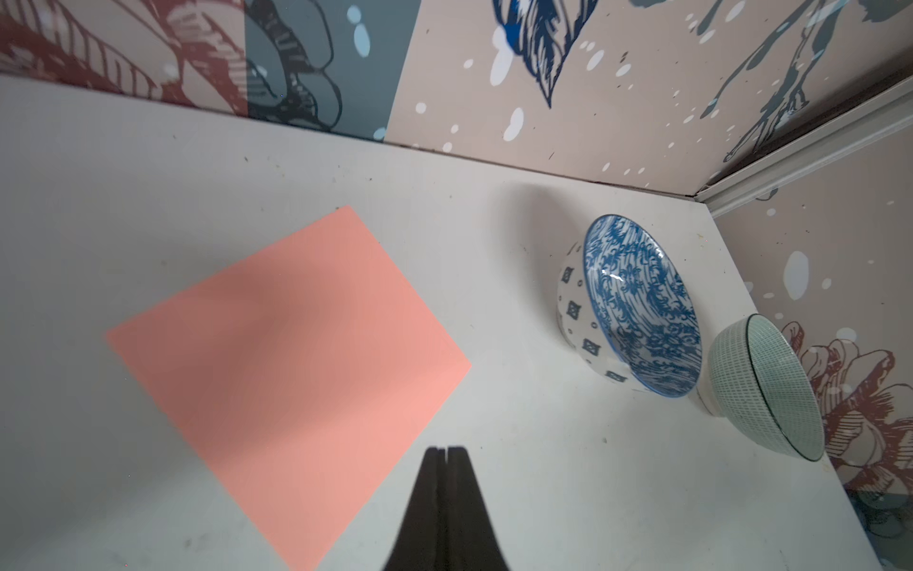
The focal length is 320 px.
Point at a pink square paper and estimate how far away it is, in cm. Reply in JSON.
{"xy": [291, 376], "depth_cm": 14.8}
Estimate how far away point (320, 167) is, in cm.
19.4
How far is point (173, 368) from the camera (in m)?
0.129
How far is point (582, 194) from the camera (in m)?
0.333
